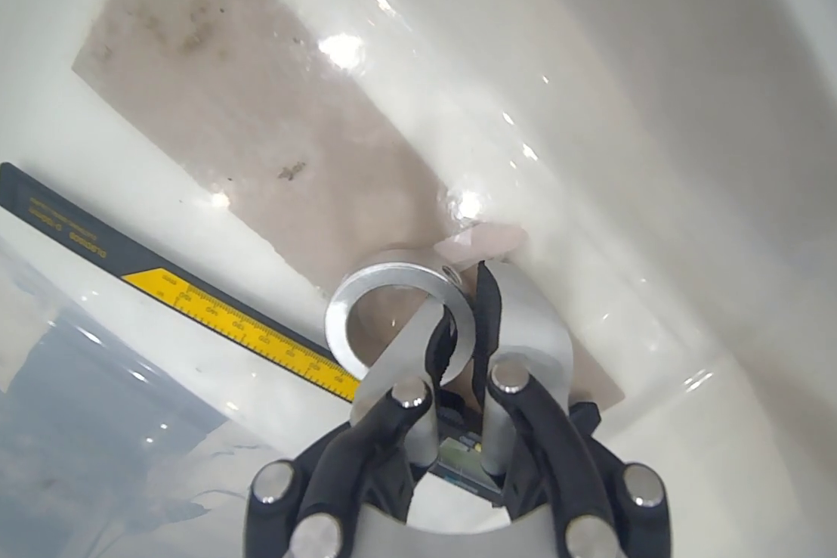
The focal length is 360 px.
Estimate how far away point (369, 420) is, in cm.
7.9
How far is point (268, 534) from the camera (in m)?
0.062
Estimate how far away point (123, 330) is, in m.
0.130
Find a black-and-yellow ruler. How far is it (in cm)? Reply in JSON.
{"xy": [199, 304], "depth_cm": 11.9}
